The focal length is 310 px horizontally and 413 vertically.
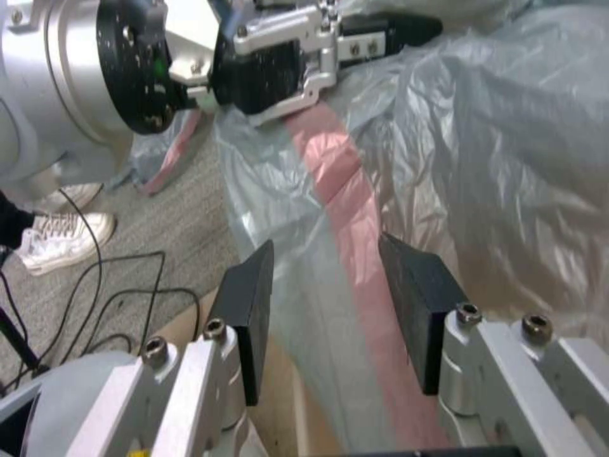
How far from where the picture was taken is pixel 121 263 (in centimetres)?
84.1

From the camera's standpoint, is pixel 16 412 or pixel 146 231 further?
pixel 146 231

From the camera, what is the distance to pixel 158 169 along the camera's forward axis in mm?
924

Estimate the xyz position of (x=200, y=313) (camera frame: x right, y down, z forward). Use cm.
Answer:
(-22.8, 13.6, 67.4)

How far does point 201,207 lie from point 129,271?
22.8 cm

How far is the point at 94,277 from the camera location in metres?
0.85

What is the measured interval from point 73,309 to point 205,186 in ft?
1.42

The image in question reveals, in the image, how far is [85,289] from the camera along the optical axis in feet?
2.78

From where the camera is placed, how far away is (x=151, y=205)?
903mm

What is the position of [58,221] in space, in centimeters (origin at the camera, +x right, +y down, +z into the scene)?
(-74.7, -2.0, 92.4)

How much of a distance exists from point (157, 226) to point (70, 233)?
0.28 metres

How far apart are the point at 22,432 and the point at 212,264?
0.41 metres

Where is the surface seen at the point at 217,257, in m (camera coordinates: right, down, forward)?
(-0.210, 0.049, 0.745)

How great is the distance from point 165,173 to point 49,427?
2.129 ft

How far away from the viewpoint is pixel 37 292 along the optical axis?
2.985ft

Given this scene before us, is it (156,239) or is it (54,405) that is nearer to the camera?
(54,405)

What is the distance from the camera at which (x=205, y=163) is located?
899 mm

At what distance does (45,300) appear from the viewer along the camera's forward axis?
0.88m

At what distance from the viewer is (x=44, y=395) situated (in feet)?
1.26

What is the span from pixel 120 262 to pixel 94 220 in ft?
0.54
